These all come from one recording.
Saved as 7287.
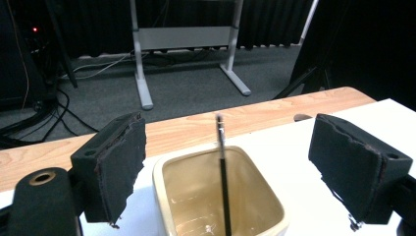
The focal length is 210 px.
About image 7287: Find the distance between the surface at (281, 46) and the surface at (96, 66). Approximately 1.95 meters.
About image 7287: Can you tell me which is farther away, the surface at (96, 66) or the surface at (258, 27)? The surface at (258, 27) is further away.
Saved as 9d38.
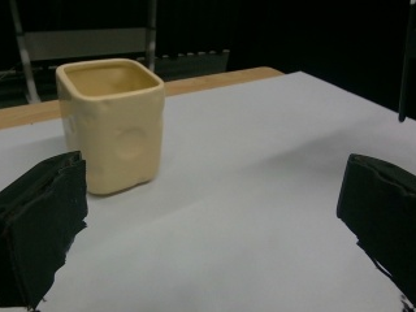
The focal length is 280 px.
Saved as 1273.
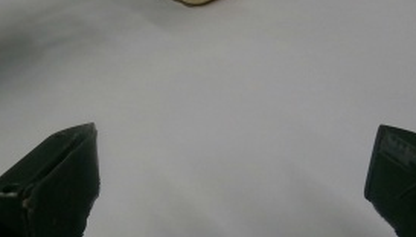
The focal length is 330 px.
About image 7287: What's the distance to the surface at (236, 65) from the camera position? I'd say 1.98 meters.
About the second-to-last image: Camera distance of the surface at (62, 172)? Estimated at 0.08 meters.
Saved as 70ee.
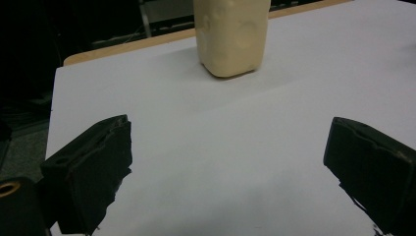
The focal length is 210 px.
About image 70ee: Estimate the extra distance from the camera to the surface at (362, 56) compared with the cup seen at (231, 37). About 0.08 meters further away.
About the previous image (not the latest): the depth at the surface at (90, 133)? Approximately 0.08 meters.
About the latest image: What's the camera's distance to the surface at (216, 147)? I'd estimate 0.22 meters.
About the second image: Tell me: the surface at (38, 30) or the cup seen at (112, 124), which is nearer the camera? The cup seen at (112, 124) is in front.
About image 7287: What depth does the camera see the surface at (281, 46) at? 2.47 meters or so.
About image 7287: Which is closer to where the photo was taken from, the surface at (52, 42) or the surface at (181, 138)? Should be the surface at (181, 138).
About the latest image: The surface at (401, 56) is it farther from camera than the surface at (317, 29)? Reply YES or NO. NO
